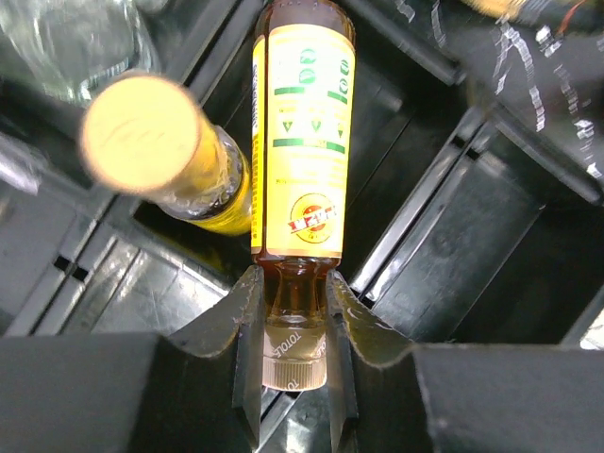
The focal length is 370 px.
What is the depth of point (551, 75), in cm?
25.1
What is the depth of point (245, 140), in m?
0.237
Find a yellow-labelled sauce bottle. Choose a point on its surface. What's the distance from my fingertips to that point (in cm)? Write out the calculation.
Where the fingertips would meet: pixel (298, 277), depth ≈ 14.9 cm
Yellow-labelled sauce bottle: pixel (303, 70), depth ≈ 13.7 cm
Forward = object depth - fingertip depth = 13.7 - 14.9 = -1.2 cm
Right of the fingertips ≈ 0.2 cm
Down from the fingertips ≈ -7.9 cm
Straight-line distance = √(forward² + right² + down²) = √((-1.2)² + 0.2² + (-7.9)²) = 8.0 cm
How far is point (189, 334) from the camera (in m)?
0.079
